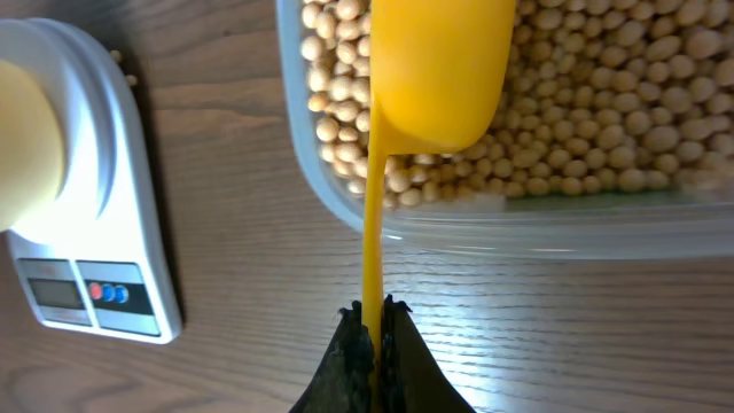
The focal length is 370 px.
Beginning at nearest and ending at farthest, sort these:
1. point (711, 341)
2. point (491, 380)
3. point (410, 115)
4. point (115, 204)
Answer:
point (410, 115) < point (711, 341) < point (491, 380) < point (115, 204)

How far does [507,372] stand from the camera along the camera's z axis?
7.03 inches

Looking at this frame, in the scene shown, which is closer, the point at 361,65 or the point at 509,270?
the point at 361,65

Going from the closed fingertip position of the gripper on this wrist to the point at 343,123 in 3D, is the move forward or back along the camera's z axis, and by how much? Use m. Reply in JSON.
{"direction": "forward", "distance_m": 0.022}

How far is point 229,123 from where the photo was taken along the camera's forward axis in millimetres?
217

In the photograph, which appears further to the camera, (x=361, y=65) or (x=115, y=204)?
(x=115, y=204)

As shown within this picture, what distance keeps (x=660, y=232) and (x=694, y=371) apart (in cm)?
10.6

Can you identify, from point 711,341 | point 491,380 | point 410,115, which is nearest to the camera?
point 410,115

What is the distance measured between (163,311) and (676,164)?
27.1cm

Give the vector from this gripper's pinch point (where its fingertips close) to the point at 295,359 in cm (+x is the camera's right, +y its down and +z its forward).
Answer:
(-4.1, 6.0, 13.2)

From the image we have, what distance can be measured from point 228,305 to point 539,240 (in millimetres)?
204

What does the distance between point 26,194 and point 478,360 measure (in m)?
0.257

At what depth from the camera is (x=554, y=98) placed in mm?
118

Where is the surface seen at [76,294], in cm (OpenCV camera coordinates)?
(-21.2, 6.6, 27.2)

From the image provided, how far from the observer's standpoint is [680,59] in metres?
0.102

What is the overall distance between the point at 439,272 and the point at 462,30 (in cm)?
11.7

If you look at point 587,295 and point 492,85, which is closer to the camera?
point 492,85

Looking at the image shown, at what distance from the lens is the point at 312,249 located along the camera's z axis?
0.210 meters

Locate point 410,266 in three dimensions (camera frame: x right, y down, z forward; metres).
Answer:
(0.024, 0.032, 0.189)

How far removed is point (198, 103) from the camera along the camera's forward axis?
0.735 ft

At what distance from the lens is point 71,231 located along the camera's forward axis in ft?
0.808

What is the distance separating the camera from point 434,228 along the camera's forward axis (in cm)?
11.1

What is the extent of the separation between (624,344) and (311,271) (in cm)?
15.3

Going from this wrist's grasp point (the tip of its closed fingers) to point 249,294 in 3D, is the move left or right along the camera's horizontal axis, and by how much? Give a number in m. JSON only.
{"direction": "left", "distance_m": 0.071}

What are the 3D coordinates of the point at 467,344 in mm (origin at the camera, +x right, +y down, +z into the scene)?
(52, 70, 184)

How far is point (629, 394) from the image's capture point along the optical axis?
0.524 ft

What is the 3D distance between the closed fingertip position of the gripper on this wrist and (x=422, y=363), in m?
0.031
